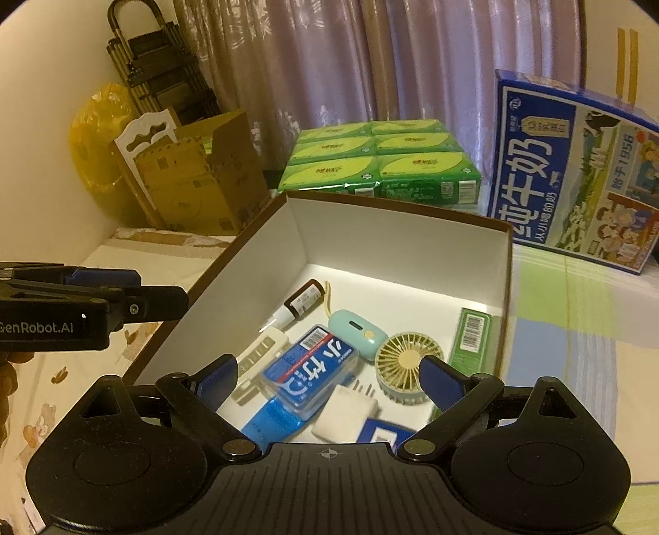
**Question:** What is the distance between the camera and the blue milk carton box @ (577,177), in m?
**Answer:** roughly 0.248 metres

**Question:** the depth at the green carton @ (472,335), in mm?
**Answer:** roughly 228 millimetres

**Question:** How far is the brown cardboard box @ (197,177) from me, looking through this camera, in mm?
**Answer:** roughly 815 millimetres

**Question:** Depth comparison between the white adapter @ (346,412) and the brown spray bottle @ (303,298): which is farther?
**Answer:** the brown spray bottle

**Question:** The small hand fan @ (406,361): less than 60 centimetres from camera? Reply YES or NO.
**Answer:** YES

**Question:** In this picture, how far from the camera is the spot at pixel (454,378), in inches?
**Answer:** roughly 3.7 inches

